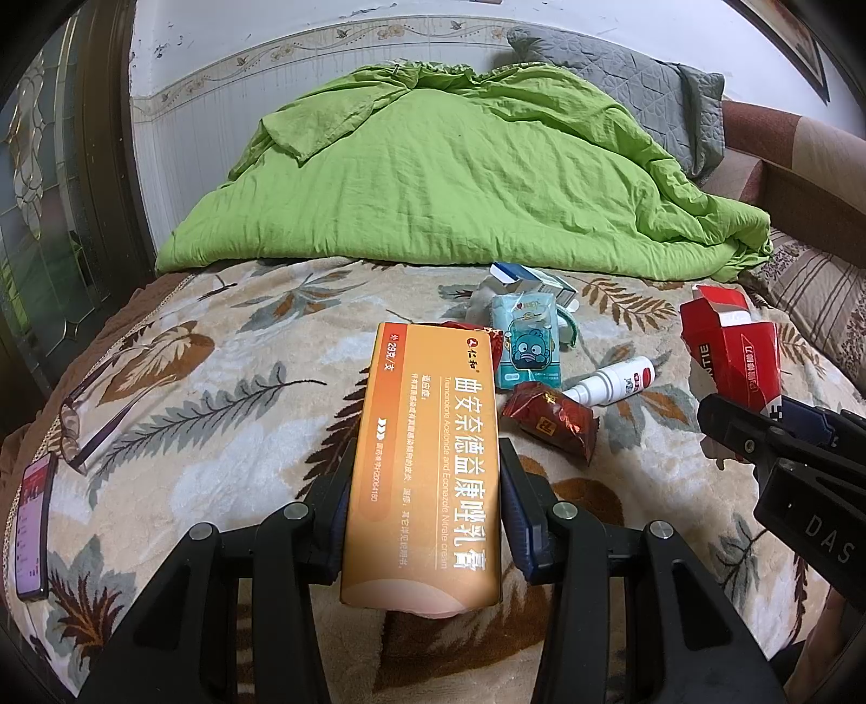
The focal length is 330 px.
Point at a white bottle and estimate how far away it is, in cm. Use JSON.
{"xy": [621, 379], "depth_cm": 23.3}
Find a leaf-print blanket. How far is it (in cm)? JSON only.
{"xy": [254, 360], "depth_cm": 28.1}
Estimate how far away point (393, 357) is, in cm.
12.0
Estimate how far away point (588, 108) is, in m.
0.497
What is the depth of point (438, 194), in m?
0.463
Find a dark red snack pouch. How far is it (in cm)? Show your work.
Pixel: (539, 409)
Endpoints: (543, 441), (565, 396)
Size in pixels = √((565 − 543)² + (441 − 396)²) = 50 px
Real size ≈ 3.3 cm
Distance from the camera = focal length × real size ÷ size in pixels = 330 × 3.3 ÷ 50 = 21.8 cm
